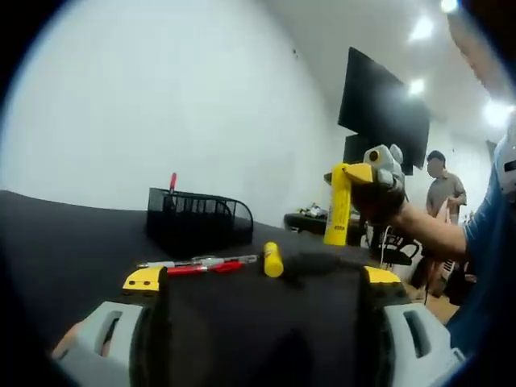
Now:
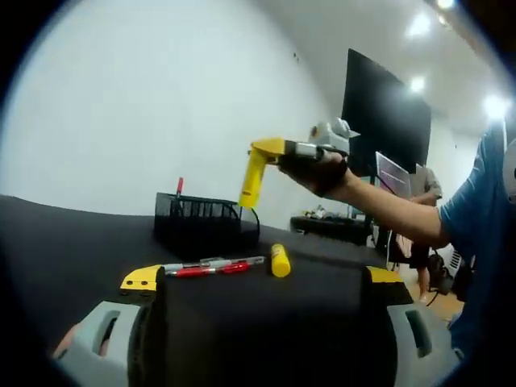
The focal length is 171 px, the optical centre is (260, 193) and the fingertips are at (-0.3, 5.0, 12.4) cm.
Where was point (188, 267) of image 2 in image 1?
[180, 265]
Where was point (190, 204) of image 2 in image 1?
[183, 200]
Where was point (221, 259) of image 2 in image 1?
[213, 257]
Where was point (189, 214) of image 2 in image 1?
[182, 209]
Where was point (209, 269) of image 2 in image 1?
[201, 268]
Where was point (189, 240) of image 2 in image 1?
[181, 237]
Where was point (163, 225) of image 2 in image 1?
[155, 220]
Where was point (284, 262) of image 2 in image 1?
[277, 262]
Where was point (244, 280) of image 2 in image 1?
[237, 279]
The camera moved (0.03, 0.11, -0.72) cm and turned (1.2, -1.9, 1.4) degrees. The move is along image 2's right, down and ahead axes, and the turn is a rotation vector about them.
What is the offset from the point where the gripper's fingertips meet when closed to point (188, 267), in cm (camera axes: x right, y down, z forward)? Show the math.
Match in image 1: (180, 265)
Lens distortion: too large to triangulate
Estimated depth ≈ 20.6 cm
Right of the camera ≈ -10.1 cm
Down from the camera ≈ 10.3 cm
From the fingertips = (right, down, depth) - fingertips = (-10.1, 10.3, 20.6) - (-0.3, 5.0, 12.4) = (-9.8, 5.3, 8.2) cm
Between the fingers? no
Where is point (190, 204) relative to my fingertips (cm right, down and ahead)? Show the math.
Match in image 1: (183, 200)
Lens distortion: small
With the camera's turn undone = (183, 200) rotated by (-1.2, 1.9, -1.4) degrees = (190, 205)
Shift in y = 205 - 204 = 1 px, too small to triangulate
Estimated depth ≈ 30.1 cm
Right of the camera ≈ -13.2 cm
Down from the camera ≈ 2.1 cm
From the fingertips = (right, down, depth) - fingertips = (-13.2, 2.1, 30.1) - (-0.3, 5.0, 12.4) = (-12.9, -2.9, 17.7) cm
Between the fingers? no
